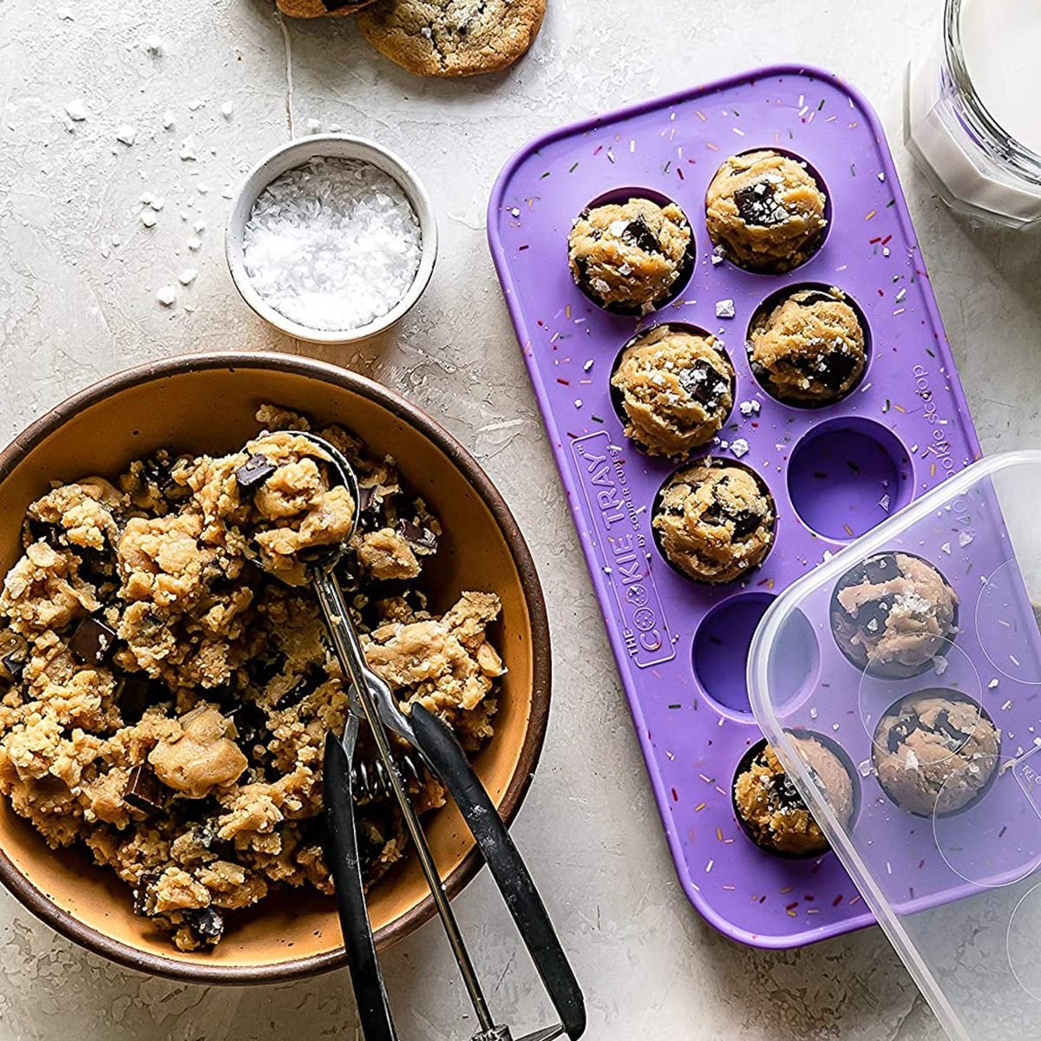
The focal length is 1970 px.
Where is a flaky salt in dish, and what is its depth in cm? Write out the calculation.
Position in the image: (332, 244)
Edges: (245, 260), (420, 229)
Size in the image = sqrt((420 - 245)^2 + (260 - 229)^2) = 178 px
Real size ≈ 6.1 cm
Distance = focal length * real size / size in the image = 1970 * 6.1 / 178 = 67.5 cm
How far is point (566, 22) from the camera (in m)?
0.702
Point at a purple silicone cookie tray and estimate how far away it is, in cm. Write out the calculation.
Position in the image: (763, 428)
Edges: (719, 85), (744, 941)
Size in the image = sqrt((744 - 719)^2 + (941 - 85)^2) = 856 px
Real size ≈ 29.6 cm
Distance = focal length * real size / size in the image = 1970 * 29.6 / 856 = 68.1 cm
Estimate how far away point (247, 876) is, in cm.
61.8
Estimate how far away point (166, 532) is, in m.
0.612
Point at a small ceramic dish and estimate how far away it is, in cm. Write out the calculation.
Position in the image: (291, 162)
Edges: (296, 337), (356, 137)
Size in the image = sqrt((356 - 296)^2 + (337 - 137)^2) = 209 px
Real size ≈ 7.1 cm
Distance = focal length * real size / size in the image = 1970 * 7.1 / 209 = 66.9 cm
